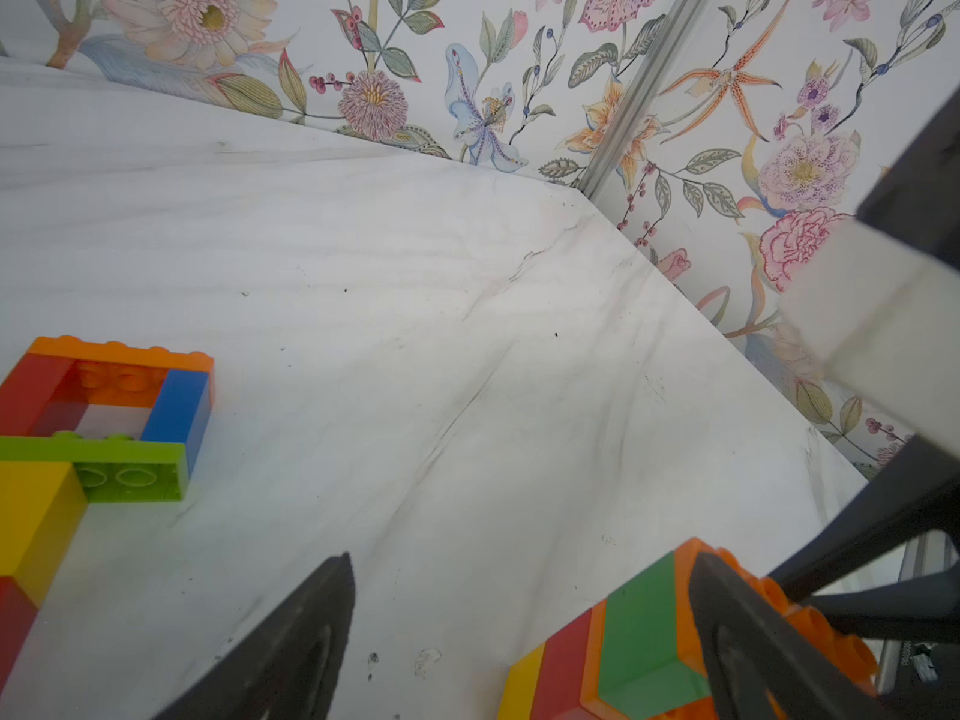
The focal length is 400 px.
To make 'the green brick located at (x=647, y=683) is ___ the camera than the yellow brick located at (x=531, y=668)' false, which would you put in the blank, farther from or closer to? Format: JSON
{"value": "farther from"}
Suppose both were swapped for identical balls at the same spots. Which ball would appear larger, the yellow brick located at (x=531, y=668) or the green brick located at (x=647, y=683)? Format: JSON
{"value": "the green brick"}
